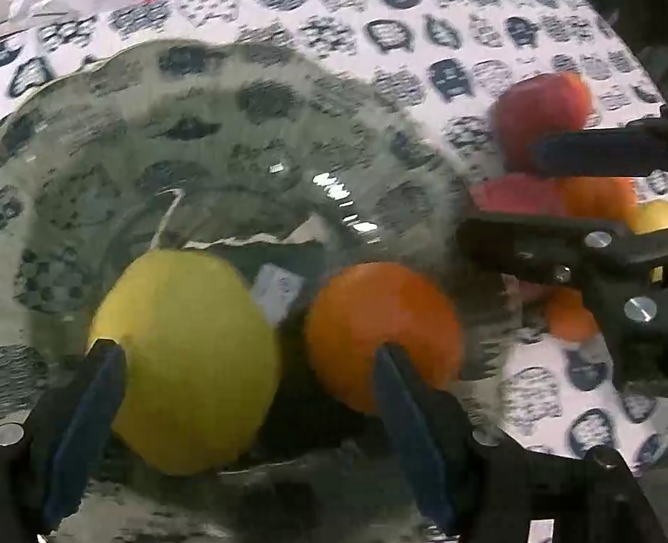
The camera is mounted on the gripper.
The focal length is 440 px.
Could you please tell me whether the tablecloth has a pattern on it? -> Yes, it does.
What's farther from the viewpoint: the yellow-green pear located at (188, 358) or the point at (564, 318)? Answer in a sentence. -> The point at (564, 318) is deeper.
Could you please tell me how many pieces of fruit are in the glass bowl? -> There are two pieces of fruit in the glass bowl.
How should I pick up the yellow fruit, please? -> Please grip its sides gently to avoid bruising.
